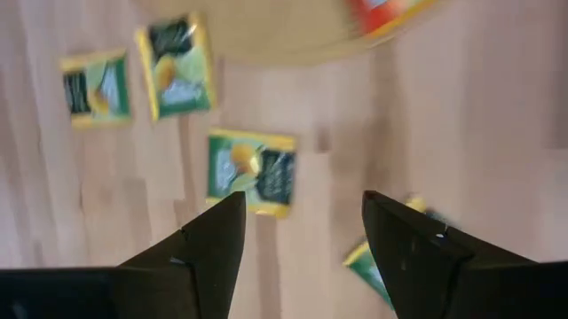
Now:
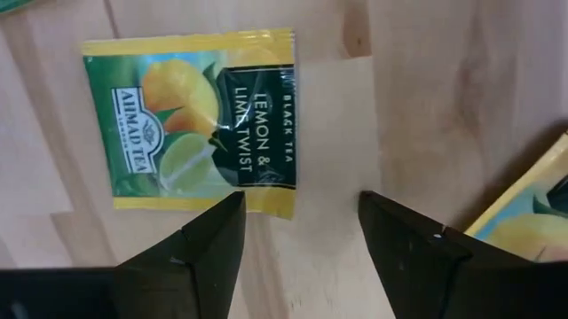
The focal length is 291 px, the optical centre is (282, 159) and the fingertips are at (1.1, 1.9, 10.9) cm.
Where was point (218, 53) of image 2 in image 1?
[264, 142]
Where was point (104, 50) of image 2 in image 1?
[218, 133]
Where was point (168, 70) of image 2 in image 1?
[242, 146]
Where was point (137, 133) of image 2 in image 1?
[224, 169]
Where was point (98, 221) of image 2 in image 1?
[195, 207]
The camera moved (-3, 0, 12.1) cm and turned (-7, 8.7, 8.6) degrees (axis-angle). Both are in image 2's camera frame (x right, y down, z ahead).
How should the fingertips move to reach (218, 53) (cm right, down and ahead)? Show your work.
Match in image 1: (264, 142)
Lens distortion: small
Corrected for the turn = (264, 142) rotated by (7, -8.7, -8.6) degrees = (213, 112)
Shift in y = 112 − 53 = 59 px
Pixels from centre = 112 − 159 = -47 px
Depth = (focal length × move down − pixels from centre × move ahead) ÷ shift = (291 × 0 − (-47) × 12.1) ÷ 59 = (0 − (-568.7)) ÷ 59 = 568.7 ÷ 59 = 9.6 cm
Right of the camera = (x − centre x) × depth ÷ focal length = (218 − 282) × 9.6 ÷ 291 = -2.1 cm
Down from the camera = (y − centre y) × depth ÷ focal length = (53 − 159) × 9.6 ÷ 291 = -3.5 cm
From the fingertips = (right, down, depth) − fingertips = (-2.1, -3.5, 9.6) − (1.1, 1.9, 10.9) = (-3.2, -5.4, -1.3) cm
Is that point where the fingertips would close? no
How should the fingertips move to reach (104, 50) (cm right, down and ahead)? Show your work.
Match in image 1: (218, 133)
Lens distortion: small
Corrected for the turn = (218, 133) rotated by (7, -8.7, -8.6) degrees = (162, 109)
Shift in y = 109 − 50 = 59 px
Pixels from centre = 109 − 159 = -50 px
Depth = (focal length × move down − pixels from centre × move ahead) ÷ shift = (291 × 0 − (-50) × 12.1) ÷ 59 = (0 − (-605)) ÷ 59 = 605 ÷ 59 = 10.3 cm
Right of the camera = (x − centre x) × depth ÷ focal length = (104 − 282) × 10.3 ÷ 291 = -6.3 cm
Down from the camera = (y − centre y) × depth ÷ focal length = (50 − 159) × 10.3 ÷ 291 = -3.9 cm
From the fingertips = (right, down, depth) − fingertips = (-6.3, -3.9, 10.3) − (1.1, 1.9, 10.9) = (-7.4, -5.8, -0.6) cm
Is that point where the fingertips would close? no
